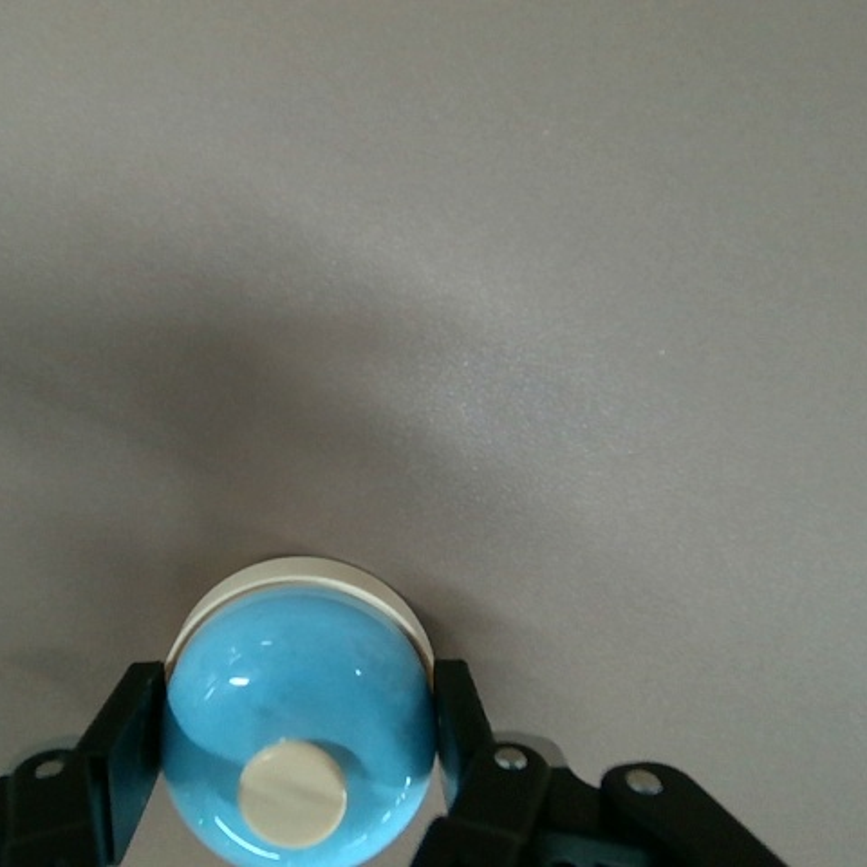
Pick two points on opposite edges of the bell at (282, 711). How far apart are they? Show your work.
True span: about 5.3 cm
Opposite edges: (165, 711), (434, 711)
Apparent span = 434 - 165 = 269 px
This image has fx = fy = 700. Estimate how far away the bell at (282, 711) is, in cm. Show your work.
Distance from the camera = focal length * true span / apparent span = 700 * 5.3 / 269 = 13.8 cm
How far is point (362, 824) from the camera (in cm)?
12.8
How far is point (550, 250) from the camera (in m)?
0.154
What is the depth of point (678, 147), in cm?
15.3
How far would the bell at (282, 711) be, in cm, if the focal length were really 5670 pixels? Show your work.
Distance from the camera = focal length * true span / apparent span = 5670 * 5.3 / 269 = 111.7 cm
